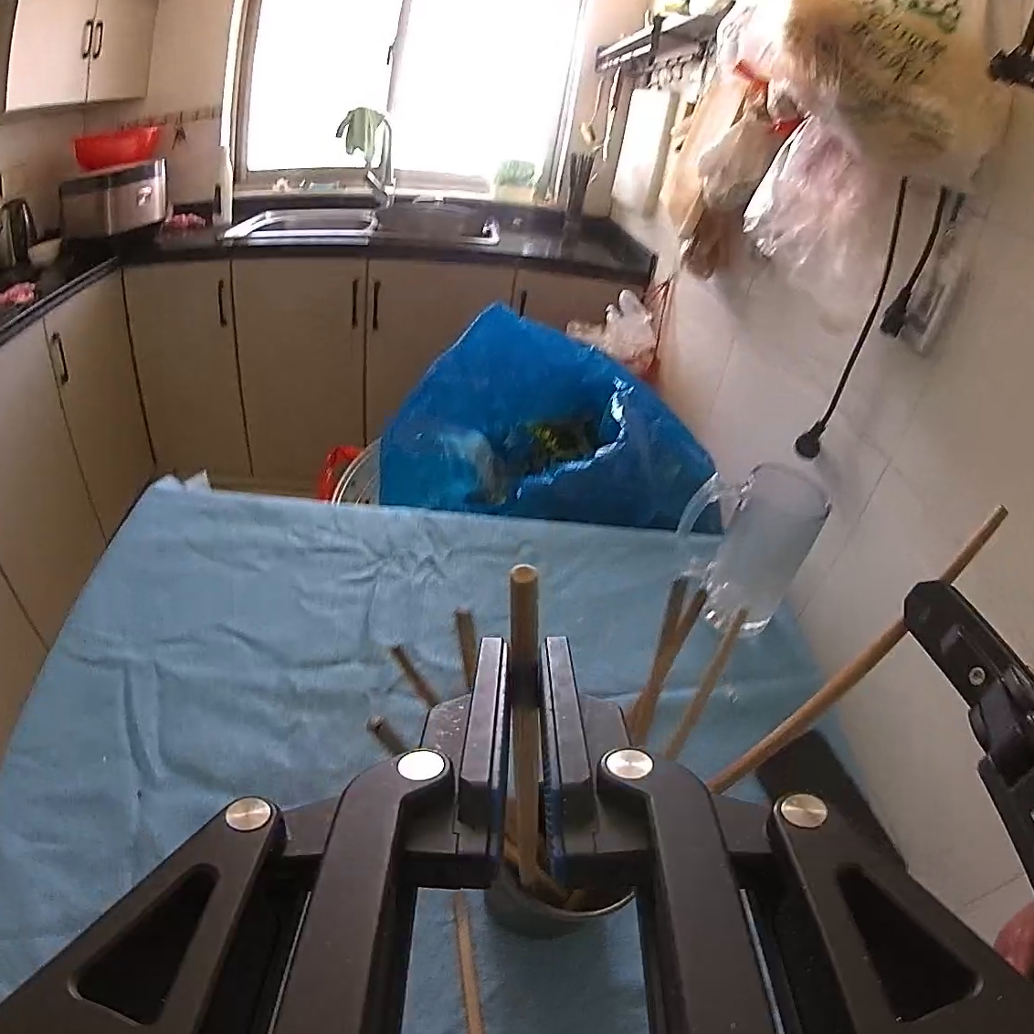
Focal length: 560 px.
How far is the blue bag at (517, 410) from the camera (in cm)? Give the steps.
True size ≈ 40.2 cm
Endpoints: (403, 400), (687, 427)
Size in pixels = √((687 - 403)² + (427 - 400)²) = 285 px
Depth = focal length × true size / size in pixels = 560 × 40.2 / 285 = 79.0 cm
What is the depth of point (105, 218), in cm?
99.6
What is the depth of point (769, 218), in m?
0.542
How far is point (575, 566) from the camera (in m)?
0.547
